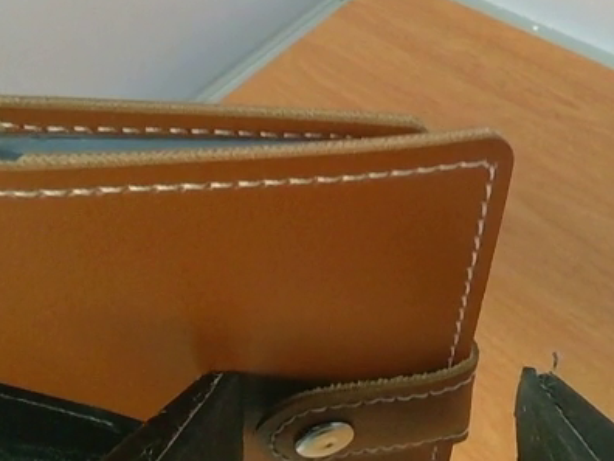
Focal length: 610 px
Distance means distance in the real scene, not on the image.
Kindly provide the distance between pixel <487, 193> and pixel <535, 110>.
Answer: Straight-line distance, pixel <487, 193> to pixel <535, 110>: 553 mm.
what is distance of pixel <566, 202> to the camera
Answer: The distance between the lens and pixel <566, 202> is 513 mm.
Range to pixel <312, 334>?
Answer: From the viewpoint of this photo, pixel <312, 334> is 89 mm away.
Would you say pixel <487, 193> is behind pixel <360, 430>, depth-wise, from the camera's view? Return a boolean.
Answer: False
